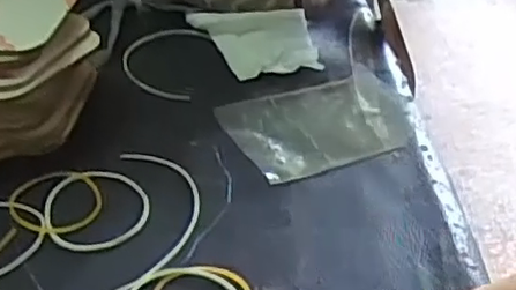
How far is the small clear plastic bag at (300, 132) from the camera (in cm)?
45.0
